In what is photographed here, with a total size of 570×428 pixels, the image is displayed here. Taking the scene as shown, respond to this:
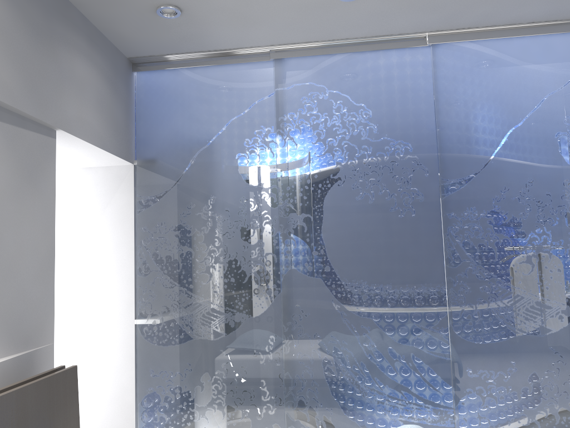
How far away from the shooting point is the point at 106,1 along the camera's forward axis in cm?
276

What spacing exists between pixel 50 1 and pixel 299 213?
1871 millimetres

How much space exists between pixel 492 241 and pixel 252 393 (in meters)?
1.84

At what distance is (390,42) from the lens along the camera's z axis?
3351mm

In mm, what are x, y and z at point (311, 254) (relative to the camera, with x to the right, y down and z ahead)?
(176, 269, 3293)

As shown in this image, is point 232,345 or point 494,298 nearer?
point 494,298

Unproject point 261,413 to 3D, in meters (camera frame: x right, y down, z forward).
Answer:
(-0.16, 1.32, 3.27)

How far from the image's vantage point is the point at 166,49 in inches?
134

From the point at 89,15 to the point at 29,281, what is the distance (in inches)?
62.8

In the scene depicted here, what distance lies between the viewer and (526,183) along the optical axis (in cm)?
314

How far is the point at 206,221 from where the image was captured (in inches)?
135

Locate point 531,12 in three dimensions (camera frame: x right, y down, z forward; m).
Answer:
(1.52, -1.25, 3.06)

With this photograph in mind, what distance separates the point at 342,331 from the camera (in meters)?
3.22

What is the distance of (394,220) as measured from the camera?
3.24 m

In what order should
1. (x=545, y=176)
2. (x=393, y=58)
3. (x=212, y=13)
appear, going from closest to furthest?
(x=212, y=13)
(x=545, y=176)
(x=393, y=58)

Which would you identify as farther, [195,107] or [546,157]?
[195,107]

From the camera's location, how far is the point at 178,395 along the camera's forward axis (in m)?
3.35

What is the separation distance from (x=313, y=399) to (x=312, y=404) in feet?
0.11

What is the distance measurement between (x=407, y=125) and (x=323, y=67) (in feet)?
2.30

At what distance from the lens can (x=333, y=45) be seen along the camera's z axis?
134 inches

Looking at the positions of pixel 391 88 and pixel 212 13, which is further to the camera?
pixel 391 88

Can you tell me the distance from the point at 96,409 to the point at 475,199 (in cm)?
293

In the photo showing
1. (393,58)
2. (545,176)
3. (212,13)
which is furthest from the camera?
(393,58)
